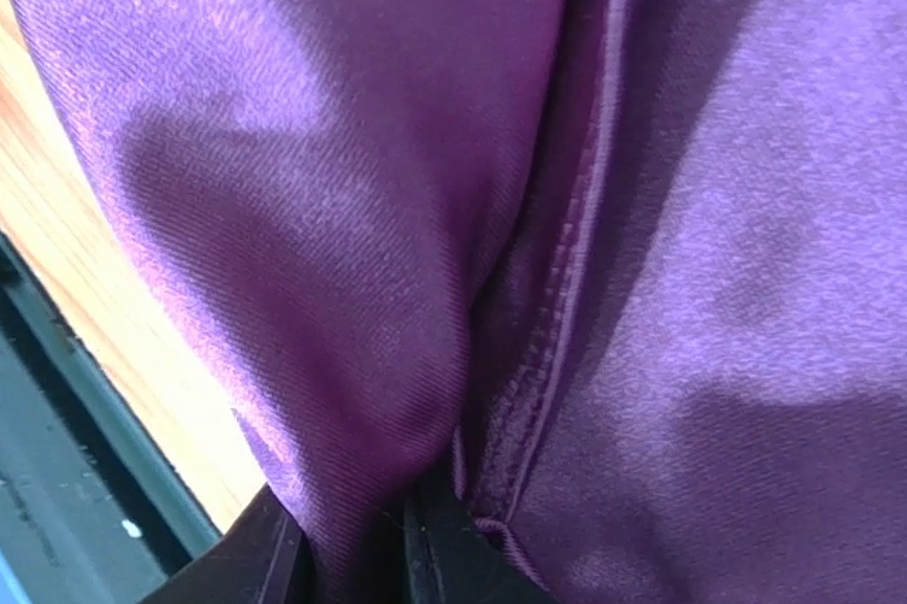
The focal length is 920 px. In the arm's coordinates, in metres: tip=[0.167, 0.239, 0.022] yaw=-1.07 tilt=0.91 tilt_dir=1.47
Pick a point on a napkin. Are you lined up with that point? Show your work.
Napkin: pixel (845, 192)
Where the gripper would land if lowered vertically: (373, 472)
Error right in the image ≈ 0.063 m
Error up in the image ≈ 0.057 m
Image right, in the arm's axes = (cos(yaw), sin(yaw)) = (cos(-1.07), sin(-1.07)) = (0.480, -0.877)
Image up, in the arm's axes = (-sin(yaw), cos(yaw)) = (0.877, 0.480)
Move = error right · image right + error up · image up = 0.063 · (0.480, -0.877) + 0.057 · (0.877, 0.480) = (0.080, -0.028) m
Target = tip + move = (0.167, 0.239) + (0.080, -0.028) = (0.247, 0.211) m
Length of the move = √(0.080² + (-0.028)²) = 0.085 m
Lined up (within 0.02 m)? 0.085 ≥ 0.02, so no
